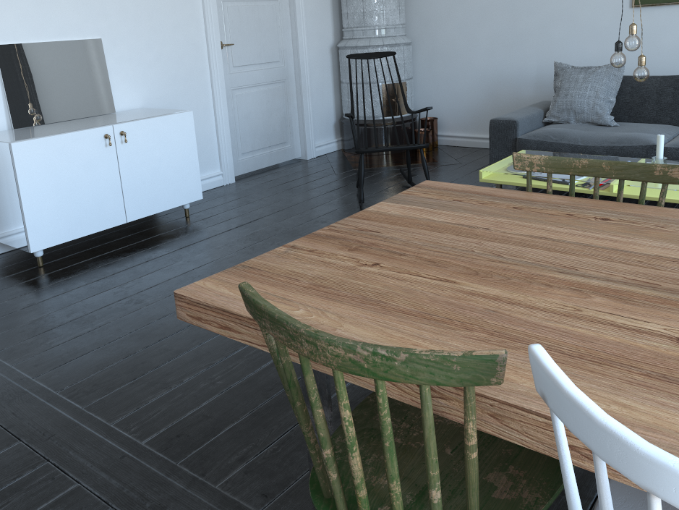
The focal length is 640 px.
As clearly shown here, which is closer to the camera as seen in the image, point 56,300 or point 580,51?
point 56,300

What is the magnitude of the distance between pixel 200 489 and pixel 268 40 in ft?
14.3

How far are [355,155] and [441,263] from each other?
4731mm

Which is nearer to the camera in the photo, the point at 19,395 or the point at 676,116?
the point at 19,395

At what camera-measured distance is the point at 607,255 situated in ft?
4.51

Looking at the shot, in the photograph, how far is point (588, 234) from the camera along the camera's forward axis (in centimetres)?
150

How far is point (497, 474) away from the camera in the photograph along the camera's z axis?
3.87 ft

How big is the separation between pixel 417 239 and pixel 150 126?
287 centimetres

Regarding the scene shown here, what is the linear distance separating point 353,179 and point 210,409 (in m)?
3.17

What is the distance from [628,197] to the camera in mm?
3021

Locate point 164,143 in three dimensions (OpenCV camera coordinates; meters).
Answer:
(-1.13, -0.72, 4.06)

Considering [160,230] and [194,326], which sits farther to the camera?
[160,230]

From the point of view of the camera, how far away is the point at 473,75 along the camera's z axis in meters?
5.79

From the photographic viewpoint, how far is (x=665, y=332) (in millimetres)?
1053

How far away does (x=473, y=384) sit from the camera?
83cm

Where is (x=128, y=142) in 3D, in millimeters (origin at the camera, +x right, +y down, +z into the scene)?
(-1292, -683, 3849)

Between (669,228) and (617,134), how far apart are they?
3.07 m

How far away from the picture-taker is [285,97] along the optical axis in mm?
5707

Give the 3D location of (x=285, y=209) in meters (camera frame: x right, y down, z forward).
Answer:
(-0.38, -0.32, 4.44)

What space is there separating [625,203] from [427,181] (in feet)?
1.99

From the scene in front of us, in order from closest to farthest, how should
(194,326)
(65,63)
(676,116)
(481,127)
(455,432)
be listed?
1. (455,432)
2. (194,326)
3. (65,63)
4. (676,116)
5. (481,127)

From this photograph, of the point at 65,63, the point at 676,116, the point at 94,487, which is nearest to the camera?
the point at 94,487

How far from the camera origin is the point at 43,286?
3.39m
